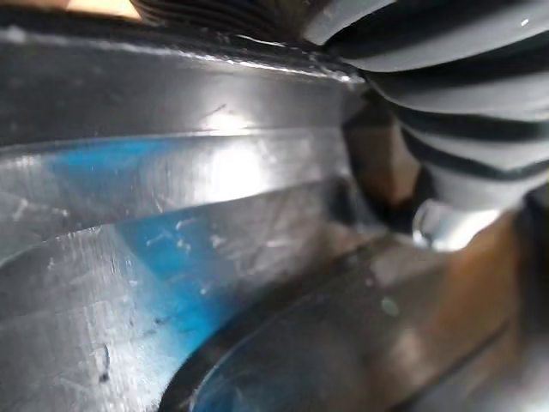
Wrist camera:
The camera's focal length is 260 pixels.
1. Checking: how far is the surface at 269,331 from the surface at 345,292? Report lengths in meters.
It comes to 0.04m.
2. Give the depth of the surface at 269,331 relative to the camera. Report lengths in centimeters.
Around 11cm.
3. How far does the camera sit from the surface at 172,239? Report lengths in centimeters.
Approximately 9cm.
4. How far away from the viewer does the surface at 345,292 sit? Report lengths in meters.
Around 0.13m.
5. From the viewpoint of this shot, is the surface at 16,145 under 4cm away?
No
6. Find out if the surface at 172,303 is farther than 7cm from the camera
Yes
